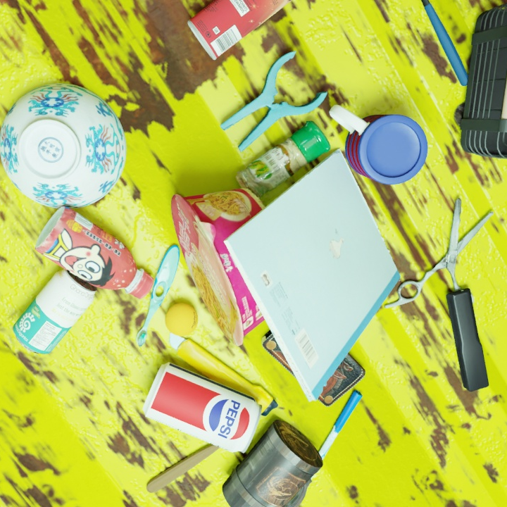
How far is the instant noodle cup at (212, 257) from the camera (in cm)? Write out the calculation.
Edge pixels: (219, 191), (236, 345)
Physical size across the view ≈ 17.0 cm
Size in the image = √((236 − 219)² + (345 − 191)²) = 155 px
Focal length ≈ 650 px
Distance = focal length × physical size / size in the image = 650 × 17.0 / 155 = 71.3 cm
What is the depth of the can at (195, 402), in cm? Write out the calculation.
Edge pixels: (151, 386), (255, 431)
Physical size across the view ≈ 13.8 cm
Size in the image = √((255 − 151)² + (431 − 386)²) = 113 px
Distance = focal length × physical size / size in the image = 650 × 13.8 / 113 = 79.4 cm
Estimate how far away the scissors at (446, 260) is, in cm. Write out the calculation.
Edge pixels: (459, 198), (384, 308)
Physical size across the view ≈ 16.3 cm
Size in the image = √((459 − 384)² + (308 − 198)²) = 133 px
Distance = focal length × physical size / size in the image = 650 × 16.3 / 133 = 79.7 cm
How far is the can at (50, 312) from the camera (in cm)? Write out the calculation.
Edge pixels: (81, 279), (25, 347)
Physical size across the view ≈ 10.4 cm
Size in the image = √((81 − 25)² + (347 − 279)²) = 88 px
Distance = focal length × physical size / size in the image = 650 × 10.4 / 88 = 76.8 cm
